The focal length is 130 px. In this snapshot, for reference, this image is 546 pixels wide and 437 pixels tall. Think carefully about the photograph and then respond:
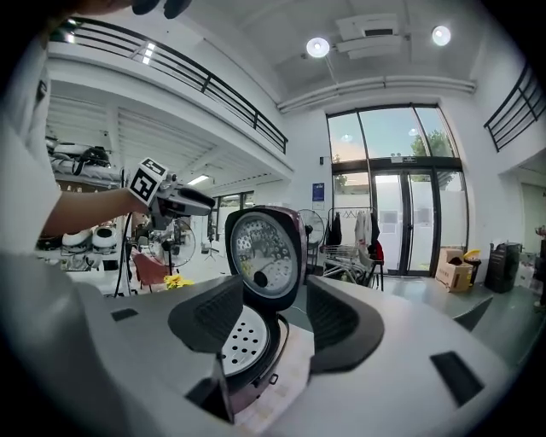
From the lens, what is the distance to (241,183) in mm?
4682

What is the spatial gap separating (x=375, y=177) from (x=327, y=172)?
1.21 metres

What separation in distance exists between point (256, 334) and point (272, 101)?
16.210 feet

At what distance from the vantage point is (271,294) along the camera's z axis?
30.5 cm

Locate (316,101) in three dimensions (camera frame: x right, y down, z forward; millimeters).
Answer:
(1240, -3231, 2905)

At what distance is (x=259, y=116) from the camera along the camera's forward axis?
2.69 meters

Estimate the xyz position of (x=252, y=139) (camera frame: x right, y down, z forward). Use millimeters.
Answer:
(-382, -1386, 2174)

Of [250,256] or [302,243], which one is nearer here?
[302,243]

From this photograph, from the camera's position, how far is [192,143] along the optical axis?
2152mm

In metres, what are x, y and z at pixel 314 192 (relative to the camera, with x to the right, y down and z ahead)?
(1.024, -0.558, 3.143)

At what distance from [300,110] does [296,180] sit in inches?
98.06

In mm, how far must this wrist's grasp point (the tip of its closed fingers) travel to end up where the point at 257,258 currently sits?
242

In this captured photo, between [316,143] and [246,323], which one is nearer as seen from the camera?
[246,323]

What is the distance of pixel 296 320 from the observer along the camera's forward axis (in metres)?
1.36

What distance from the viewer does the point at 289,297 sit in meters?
0.27

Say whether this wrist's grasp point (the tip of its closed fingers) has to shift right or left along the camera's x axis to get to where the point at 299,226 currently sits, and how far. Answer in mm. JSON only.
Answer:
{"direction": "right", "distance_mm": 59}

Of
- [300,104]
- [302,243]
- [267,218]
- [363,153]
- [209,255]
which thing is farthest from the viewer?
[209,255]

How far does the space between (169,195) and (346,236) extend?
3.23m

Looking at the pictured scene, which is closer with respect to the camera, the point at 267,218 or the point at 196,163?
the point at 267,218

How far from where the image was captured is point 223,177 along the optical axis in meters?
4.26

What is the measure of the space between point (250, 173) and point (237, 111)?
1948mm

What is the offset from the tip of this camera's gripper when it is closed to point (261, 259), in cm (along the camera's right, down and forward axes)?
(-2.5, 6.4, 22.2)

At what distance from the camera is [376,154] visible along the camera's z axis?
2.52 meters

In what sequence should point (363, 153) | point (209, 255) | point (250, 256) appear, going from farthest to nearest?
point (209, 255) > point (363, 153) > point (250, 256)

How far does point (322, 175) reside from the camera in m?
3.06

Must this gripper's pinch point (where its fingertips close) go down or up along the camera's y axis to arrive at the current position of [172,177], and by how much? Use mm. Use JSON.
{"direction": "up", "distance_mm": 144}

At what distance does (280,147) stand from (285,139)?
0.42 meters
